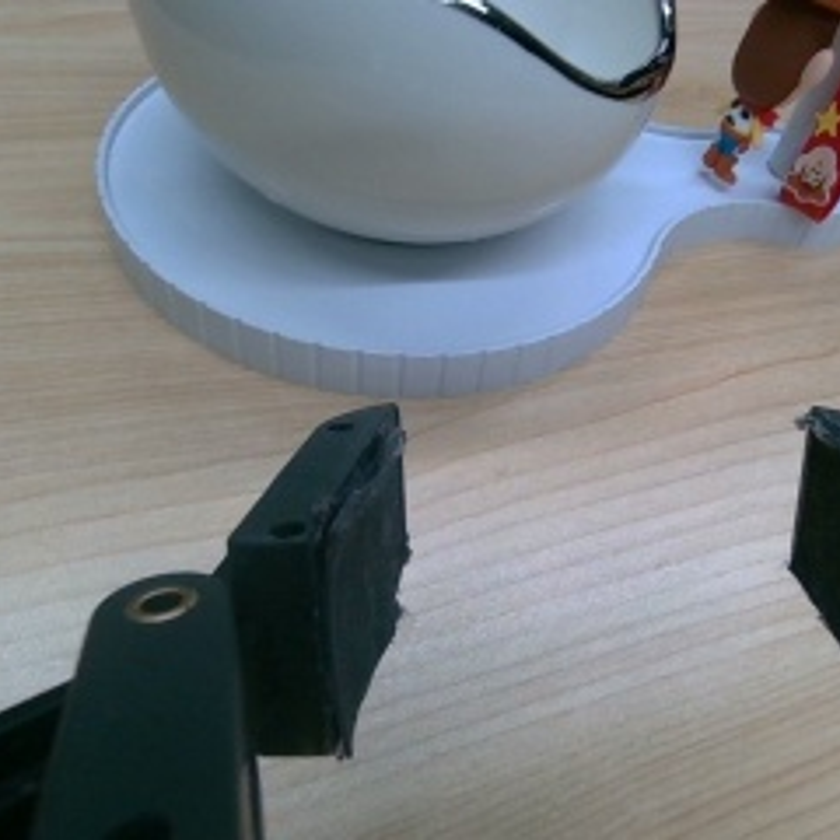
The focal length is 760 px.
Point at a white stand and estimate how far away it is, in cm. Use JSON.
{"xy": [355, 316], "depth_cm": 19.1}
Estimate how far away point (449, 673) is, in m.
0.152
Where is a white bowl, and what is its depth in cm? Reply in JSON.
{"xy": [418, 117], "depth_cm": 15.4}
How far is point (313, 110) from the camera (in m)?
0.153
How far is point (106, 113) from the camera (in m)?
0.248
